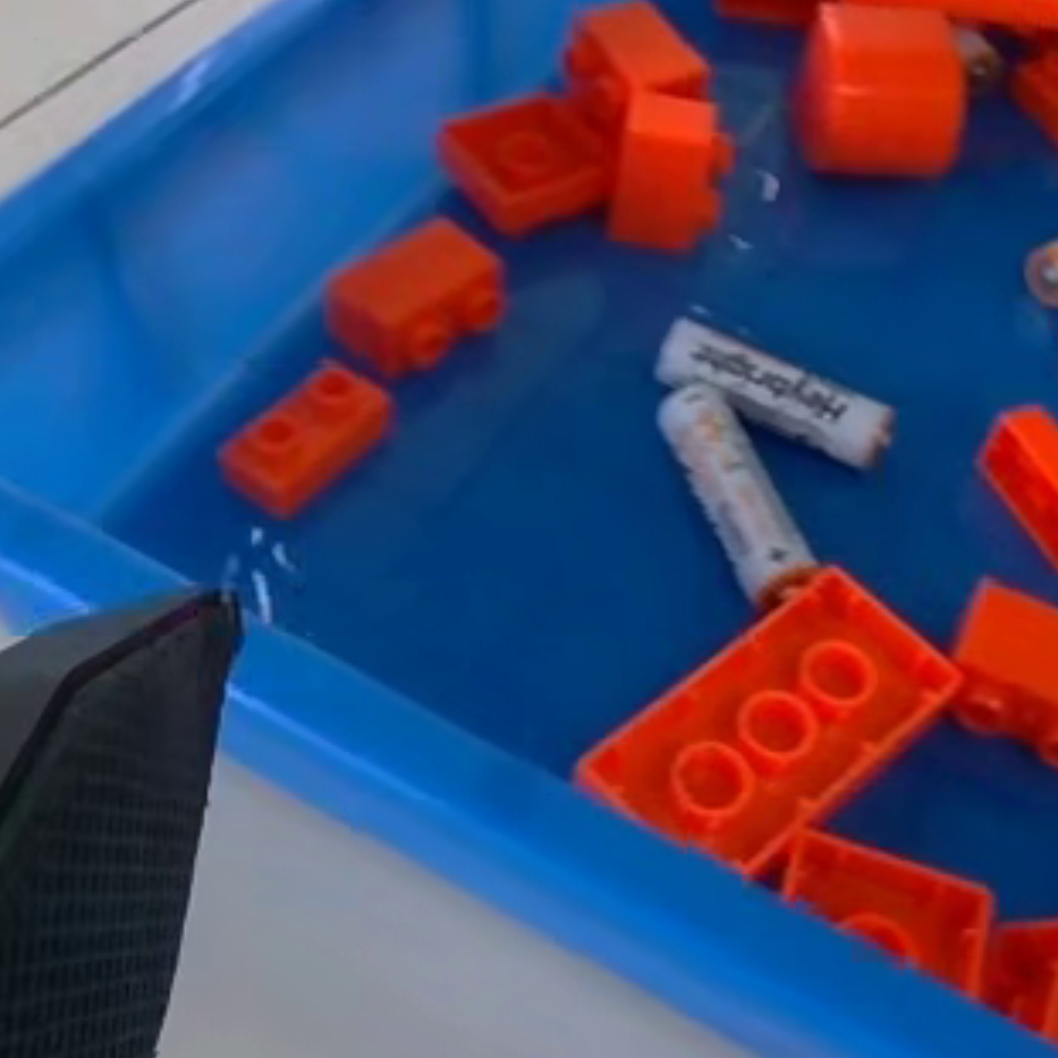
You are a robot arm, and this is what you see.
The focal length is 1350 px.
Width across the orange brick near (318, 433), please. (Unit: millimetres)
17 millimetres
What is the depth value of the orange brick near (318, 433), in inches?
9.3 inches
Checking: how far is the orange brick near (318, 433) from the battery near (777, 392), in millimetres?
84 millimetres
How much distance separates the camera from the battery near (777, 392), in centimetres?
25.0 centimetres
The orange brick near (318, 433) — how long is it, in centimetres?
3.1 centimetres
